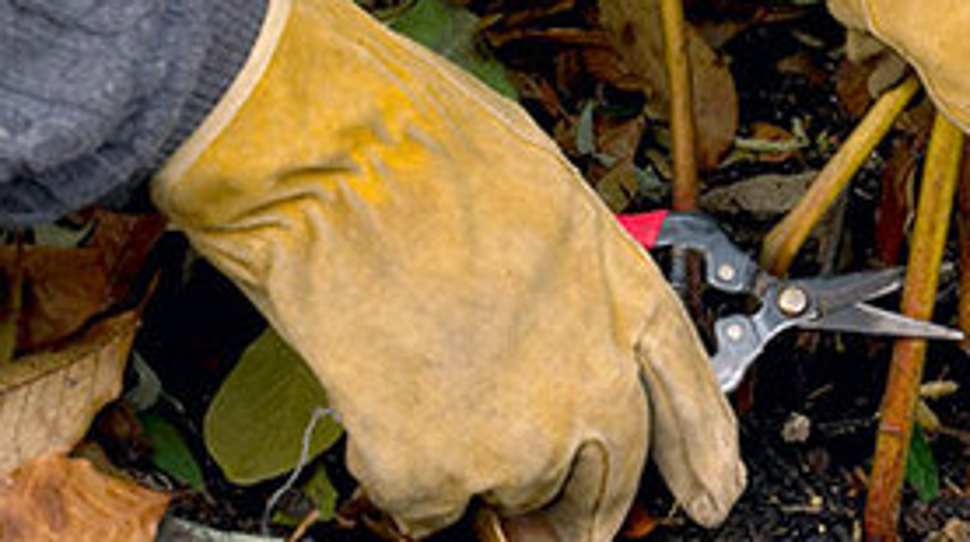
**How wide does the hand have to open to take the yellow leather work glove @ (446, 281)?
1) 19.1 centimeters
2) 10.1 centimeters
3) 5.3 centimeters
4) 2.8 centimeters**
2

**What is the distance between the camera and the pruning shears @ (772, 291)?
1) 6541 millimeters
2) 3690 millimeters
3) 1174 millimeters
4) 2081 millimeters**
3

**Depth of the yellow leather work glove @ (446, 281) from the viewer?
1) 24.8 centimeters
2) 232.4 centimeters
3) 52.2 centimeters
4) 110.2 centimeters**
4

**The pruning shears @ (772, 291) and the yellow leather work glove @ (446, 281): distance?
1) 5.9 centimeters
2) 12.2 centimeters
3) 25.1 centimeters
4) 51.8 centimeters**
2

